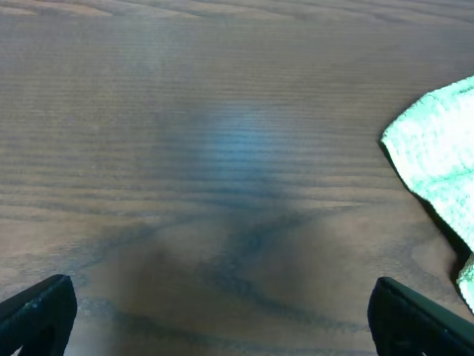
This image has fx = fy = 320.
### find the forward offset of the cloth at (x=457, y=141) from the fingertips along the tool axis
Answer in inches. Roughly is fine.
6 inches

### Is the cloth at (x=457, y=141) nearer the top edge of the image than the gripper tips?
yes

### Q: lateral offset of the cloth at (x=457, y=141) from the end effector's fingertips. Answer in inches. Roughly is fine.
right: 7 inches

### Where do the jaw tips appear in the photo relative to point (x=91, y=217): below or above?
below

